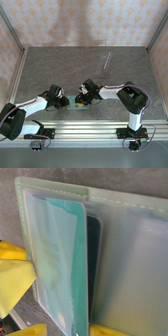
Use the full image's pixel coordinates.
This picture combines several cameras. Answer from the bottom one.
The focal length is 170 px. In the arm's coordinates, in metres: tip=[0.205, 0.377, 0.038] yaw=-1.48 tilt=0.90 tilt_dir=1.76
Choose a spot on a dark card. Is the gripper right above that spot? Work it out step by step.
Dark card: pixel (94, 249)
Going straight down, the gripper lands at: (78, 324)
Error right in the image ≈ 0.000 m
Error up in the image ≈ 0.045 m
Image right, in the arm's axes = (cos(yaw), sin(yaw)) = (cos(-1.48), sin(-1.48)) = (0.091, -0.996)
Image up, in the arm's axes = (-sin(yaw), cos(yaw)) = (0.996, 0.091)
Move = error right · image right + error up · image up = 0.000 · (0.091, -0.996) + 0.045 · (0.996, 0.091) = (0.045, 0.004) m
Goal = tip + move = (0.205, 0.377) + (0.045, 0.004) = (0.250, 0.381) m
Distance to move = √(0.045² + 0.004²) = 0.045 m
Lined up (within 0.02 m)? 0.045 ≥ 0.02, so no
